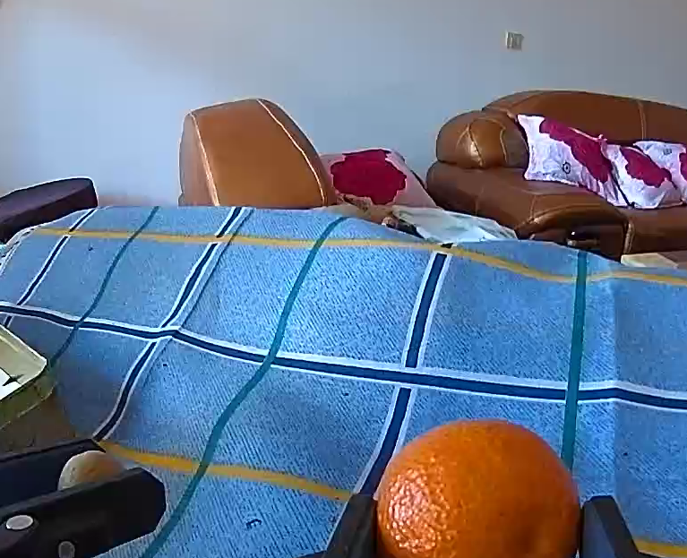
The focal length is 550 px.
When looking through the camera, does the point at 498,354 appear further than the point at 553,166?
No

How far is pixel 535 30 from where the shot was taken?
2.601 meters

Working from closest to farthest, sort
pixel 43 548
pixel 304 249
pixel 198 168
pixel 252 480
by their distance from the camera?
pixel 43 548
pixel 252 480
pixel 304 249
pixel 198 168

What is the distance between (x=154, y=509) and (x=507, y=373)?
0.574 ft

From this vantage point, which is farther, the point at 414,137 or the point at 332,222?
the point at 414,137

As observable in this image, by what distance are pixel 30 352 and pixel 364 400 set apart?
17.8 centimetres

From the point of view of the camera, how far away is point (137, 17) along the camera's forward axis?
7.035ft

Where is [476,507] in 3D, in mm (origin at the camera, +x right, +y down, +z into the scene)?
(24, 43, 95)

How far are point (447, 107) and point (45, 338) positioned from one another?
2578 millimetres

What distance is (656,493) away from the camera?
18.6 centimetres

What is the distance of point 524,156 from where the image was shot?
2308 mm

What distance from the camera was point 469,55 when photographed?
8.470 feet

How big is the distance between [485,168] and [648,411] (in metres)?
2.268

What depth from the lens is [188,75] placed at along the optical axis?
7.577 feet

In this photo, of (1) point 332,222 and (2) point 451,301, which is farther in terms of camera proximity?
(1) point 332,222

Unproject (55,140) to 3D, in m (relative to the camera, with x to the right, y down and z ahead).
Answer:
(-1.344, -0.667, 2.232)

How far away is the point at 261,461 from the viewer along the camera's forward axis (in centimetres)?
23.2

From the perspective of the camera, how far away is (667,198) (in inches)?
86.66

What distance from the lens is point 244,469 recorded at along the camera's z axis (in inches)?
9.00

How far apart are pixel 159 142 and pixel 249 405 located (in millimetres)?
2367

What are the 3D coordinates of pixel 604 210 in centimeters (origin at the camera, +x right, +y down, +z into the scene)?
(99.7, -29.6, 197.0)

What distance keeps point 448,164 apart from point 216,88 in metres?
1.154

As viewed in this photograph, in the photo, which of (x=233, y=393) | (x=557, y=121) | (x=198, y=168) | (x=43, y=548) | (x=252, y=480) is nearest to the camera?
(x=43, y=548)
